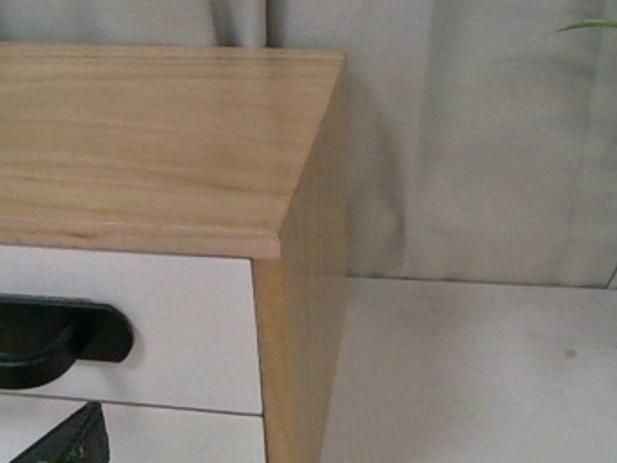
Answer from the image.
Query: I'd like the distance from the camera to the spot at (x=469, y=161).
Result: 22.5 in
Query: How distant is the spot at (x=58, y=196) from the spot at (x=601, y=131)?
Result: 16.1 in
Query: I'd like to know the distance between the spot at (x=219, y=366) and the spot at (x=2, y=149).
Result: 6.1 in
